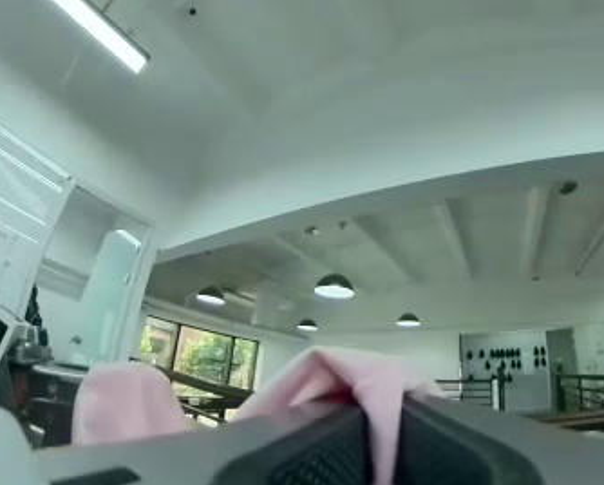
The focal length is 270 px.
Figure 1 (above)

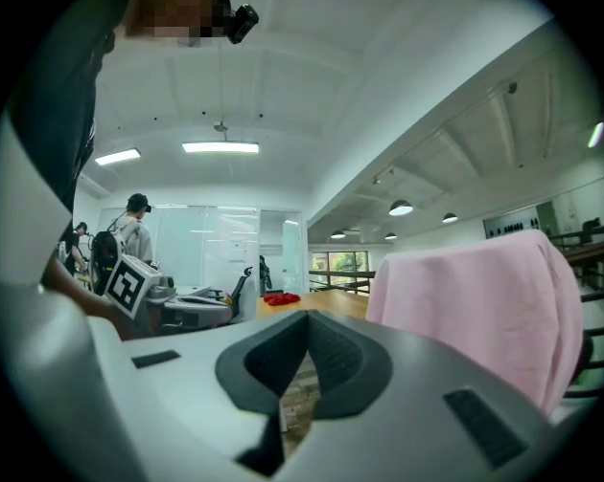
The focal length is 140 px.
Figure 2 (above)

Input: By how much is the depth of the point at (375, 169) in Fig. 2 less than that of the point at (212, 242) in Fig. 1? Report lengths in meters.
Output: 1.17 metres.
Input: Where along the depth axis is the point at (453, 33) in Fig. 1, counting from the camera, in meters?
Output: 1.86 metres.
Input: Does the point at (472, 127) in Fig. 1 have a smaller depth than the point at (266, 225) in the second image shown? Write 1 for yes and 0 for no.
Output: 1
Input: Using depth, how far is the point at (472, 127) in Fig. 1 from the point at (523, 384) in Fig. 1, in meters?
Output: 8.18 metres.
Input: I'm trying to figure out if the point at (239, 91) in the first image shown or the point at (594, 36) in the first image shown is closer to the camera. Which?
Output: The point at (594, 36) in the first image shown.
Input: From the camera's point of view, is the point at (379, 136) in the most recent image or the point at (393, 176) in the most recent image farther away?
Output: The point at (393, 176) in the most recent image.
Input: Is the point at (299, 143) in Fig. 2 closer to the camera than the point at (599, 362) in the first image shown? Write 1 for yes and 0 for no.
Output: 1
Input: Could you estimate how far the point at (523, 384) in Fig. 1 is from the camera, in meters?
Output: 5.49 metres.
